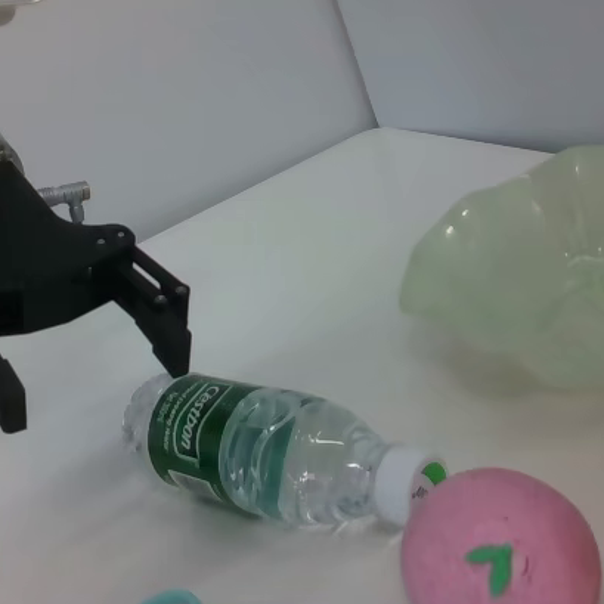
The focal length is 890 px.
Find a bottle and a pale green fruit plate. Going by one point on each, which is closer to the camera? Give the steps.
Bottle: pixel (287, 457), depth ≈ 39.9 cm
Pale green fruit plate: pixel (569, 269), depth ≈ 52.6 cm
Depths: 39.9 < 52.6
Closer: bottle
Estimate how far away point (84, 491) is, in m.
0.520
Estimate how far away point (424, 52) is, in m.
0.812
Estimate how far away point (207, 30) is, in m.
0.875
